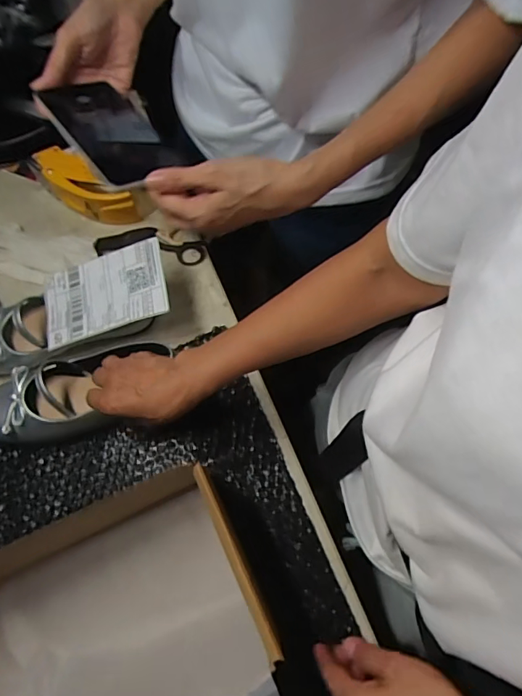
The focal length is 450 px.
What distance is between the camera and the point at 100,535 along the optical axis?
48.1cm

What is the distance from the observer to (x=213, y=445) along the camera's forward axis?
1.681 feet

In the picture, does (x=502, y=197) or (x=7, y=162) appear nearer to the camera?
(x=502, y=197)

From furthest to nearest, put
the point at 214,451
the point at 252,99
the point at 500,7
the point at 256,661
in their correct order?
1. the point at 214,451
2. the point at 252,99
3. the point at 256,661
4. the point at 500,7

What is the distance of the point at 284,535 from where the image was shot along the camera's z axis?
1.552ft

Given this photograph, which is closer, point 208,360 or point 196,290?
point 208,360

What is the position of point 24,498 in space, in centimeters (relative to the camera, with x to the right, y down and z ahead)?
(-26.1, 16.6, 49.4)

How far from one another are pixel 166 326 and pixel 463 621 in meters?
0.427

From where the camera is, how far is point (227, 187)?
1.120 ft

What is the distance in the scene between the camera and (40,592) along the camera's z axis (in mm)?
464

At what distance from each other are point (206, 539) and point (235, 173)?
1.185ft

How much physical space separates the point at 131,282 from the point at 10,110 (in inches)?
14.27

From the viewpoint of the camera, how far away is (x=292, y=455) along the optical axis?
507 millimetres

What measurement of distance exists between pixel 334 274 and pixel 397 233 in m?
0.064

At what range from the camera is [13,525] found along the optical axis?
1.582 feet

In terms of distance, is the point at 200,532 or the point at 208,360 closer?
the point at 208,360

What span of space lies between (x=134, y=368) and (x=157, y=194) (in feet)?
0.551

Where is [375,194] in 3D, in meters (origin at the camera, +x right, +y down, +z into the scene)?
(0.119, -0.160, 0.467)

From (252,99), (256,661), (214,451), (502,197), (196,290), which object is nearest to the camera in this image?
(502,197)

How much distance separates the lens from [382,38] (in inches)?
15.10

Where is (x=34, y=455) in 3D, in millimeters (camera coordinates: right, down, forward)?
(-256, 122, 507)

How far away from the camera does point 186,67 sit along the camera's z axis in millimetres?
481

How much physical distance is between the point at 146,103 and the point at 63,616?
693 millimetres
